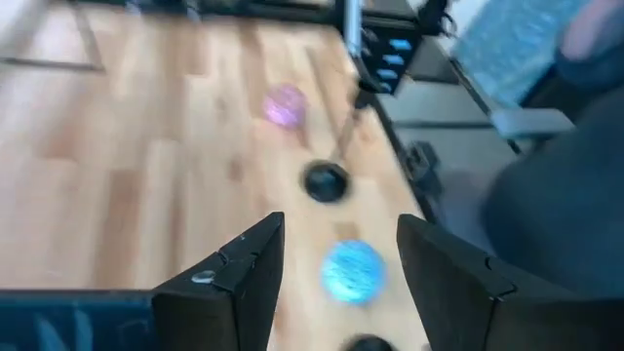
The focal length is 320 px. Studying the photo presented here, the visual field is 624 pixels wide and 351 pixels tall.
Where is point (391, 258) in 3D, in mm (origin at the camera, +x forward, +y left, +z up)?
(401, -98, -102)

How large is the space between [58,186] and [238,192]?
0.665 ft

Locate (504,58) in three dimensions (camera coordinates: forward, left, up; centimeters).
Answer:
(200.1, -121.7, 77.3)

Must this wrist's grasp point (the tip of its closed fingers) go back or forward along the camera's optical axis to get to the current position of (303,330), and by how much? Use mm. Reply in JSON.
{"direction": "forward", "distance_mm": 217}

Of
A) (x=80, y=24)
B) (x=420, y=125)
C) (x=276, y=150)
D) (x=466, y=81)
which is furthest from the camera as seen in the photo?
(x=466, y=81)

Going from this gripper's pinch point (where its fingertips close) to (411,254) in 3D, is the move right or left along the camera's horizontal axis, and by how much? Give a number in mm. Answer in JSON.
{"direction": "right", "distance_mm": 19}

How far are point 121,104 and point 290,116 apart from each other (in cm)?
24.3

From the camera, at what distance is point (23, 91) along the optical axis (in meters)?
0.428

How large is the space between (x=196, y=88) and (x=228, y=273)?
0.501 meters

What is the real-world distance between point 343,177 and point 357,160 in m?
0.063

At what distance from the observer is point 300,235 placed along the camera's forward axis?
39.2 cm

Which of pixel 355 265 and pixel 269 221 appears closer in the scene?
pixel 269 221

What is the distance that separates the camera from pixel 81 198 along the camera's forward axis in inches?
14.07

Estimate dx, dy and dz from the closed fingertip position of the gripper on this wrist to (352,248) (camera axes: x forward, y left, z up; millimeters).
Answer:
(240, -32, -58)

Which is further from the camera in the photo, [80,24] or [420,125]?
[420,125]

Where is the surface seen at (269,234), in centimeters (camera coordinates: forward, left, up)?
(8.6, 1.2, -1.5)

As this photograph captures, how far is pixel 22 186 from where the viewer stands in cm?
35.0

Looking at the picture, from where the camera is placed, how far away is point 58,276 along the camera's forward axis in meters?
0.306

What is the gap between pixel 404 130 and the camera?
74.08 inches

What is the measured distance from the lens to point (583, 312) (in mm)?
41

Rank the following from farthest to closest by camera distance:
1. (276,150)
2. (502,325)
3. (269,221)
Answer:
1. (276,150)
2. (269,221)
3. (502,325)

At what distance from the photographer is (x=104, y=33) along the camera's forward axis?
0.537m

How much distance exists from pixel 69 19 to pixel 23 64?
0.135m

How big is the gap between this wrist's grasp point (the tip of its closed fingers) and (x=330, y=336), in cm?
26.3

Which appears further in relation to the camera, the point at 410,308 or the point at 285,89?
the point at 285,89

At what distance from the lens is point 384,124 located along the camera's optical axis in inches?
21.93

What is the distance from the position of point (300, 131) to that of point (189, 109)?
6.74 inches
